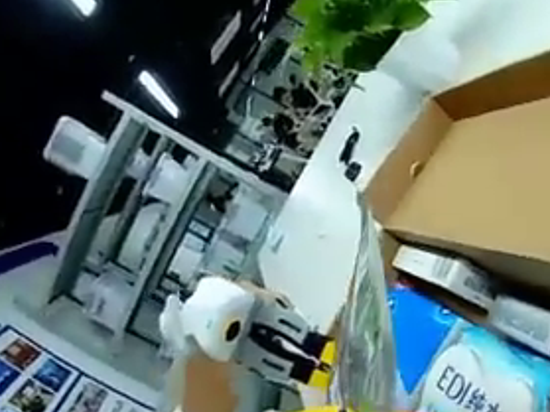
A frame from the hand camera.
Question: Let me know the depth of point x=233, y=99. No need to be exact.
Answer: about 575 cm

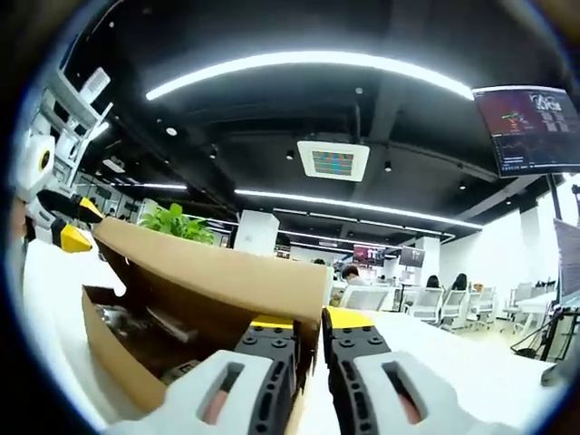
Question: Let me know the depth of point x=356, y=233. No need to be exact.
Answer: about 444 cm

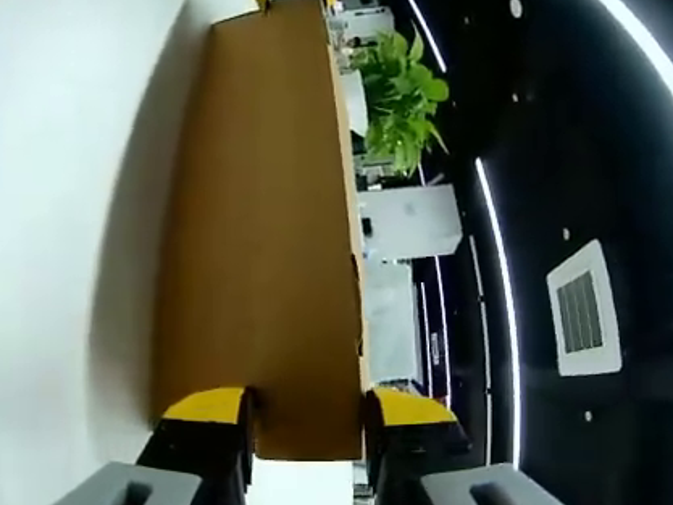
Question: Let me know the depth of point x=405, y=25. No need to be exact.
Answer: about 466 cm

